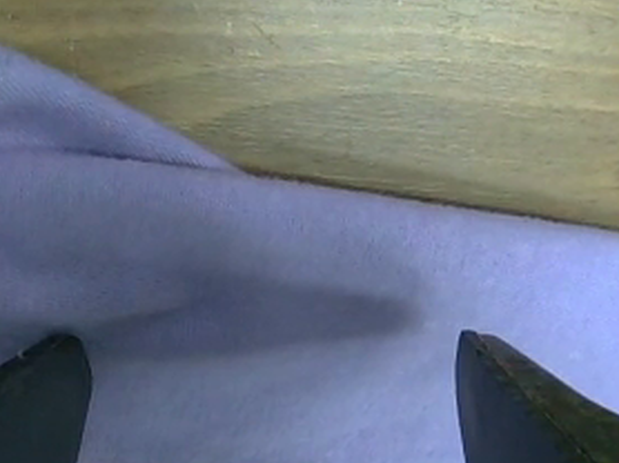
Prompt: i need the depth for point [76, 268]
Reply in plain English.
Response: Maybe 15 cm.

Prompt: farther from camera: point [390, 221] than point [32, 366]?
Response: yes

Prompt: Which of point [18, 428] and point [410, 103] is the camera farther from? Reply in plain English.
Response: The farther one is point [410, 103].

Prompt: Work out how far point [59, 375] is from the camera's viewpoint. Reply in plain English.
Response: I'd say 13 cm.

